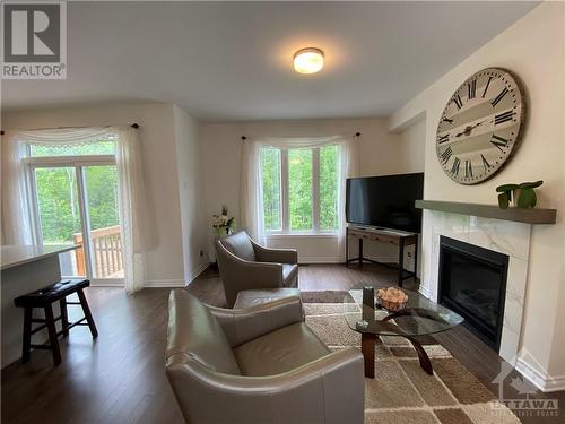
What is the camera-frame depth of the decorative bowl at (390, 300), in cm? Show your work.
Edges: (376, 298), (408, 298)
True size across the view ~ 23.9 cm
Size in pixels = 408 - 376 = 32 px
Focal length ~ 260 px
Depth = focal length * true size / size in pixels = 260 * 23.9 / 32 = 194.2 cm
